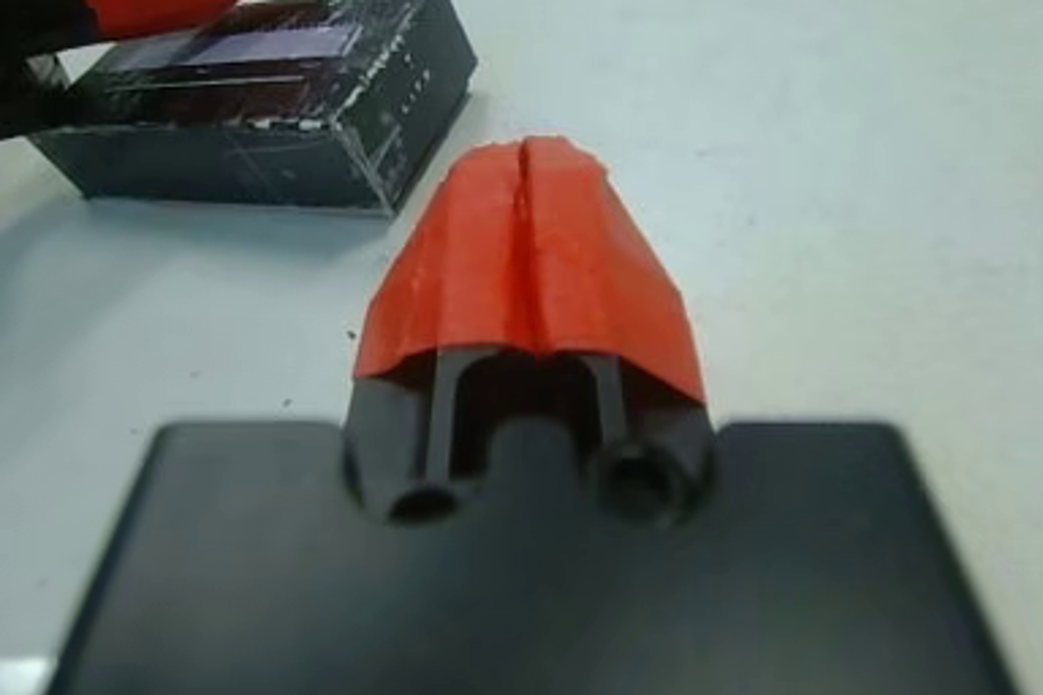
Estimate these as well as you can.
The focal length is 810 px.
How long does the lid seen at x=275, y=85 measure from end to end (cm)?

About 11.8 cm.

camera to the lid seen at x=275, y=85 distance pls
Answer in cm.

Roughly 18.9 cm.

